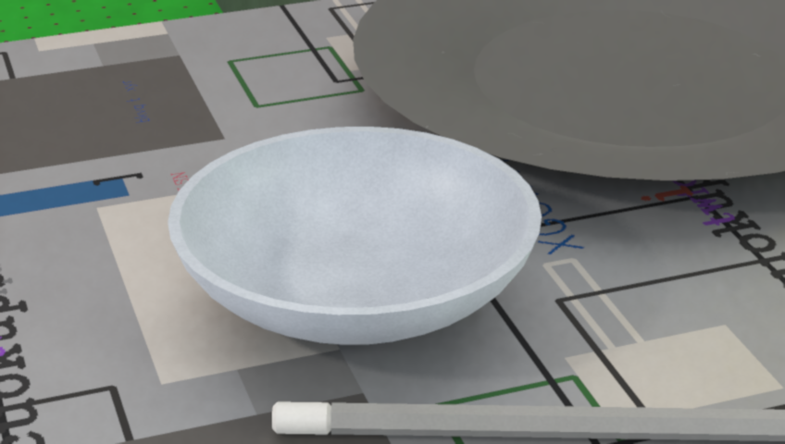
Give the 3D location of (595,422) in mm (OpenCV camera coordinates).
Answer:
(47, 46, 375)

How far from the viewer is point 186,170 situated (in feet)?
1.614

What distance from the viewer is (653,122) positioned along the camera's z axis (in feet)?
1.673

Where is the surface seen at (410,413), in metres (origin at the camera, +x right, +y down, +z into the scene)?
(0.004, 0.044, 0.377)

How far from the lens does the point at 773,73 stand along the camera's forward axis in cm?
54.0

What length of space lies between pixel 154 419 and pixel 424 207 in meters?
0.108

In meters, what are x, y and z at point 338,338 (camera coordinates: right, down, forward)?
(-0.013, 0.028, 0.390)

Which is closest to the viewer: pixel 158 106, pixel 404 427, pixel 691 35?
pixel 404 427

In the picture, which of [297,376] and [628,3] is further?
[628,3]

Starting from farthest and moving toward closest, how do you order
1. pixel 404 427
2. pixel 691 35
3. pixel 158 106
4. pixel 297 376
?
pixel 691 35 → pixel 158 106 → pixel 297 376 → pixel 404 427

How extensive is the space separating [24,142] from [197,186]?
97mm

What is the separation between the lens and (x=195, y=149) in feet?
1.653

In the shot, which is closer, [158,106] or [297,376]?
[297,376]

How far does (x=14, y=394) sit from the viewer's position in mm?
395

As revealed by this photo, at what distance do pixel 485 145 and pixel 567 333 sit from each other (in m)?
0.079

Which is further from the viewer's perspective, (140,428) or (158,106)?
(158,106)

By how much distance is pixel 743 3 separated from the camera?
1.898 feet

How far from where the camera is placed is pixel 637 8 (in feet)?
1.925

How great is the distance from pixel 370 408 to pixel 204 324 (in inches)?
2.49

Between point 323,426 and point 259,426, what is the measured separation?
0.017 m

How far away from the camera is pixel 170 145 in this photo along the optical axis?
506 mm

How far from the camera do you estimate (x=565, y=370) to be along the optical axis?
40.3cm

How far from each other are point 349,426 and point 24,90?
21.8 centimetres
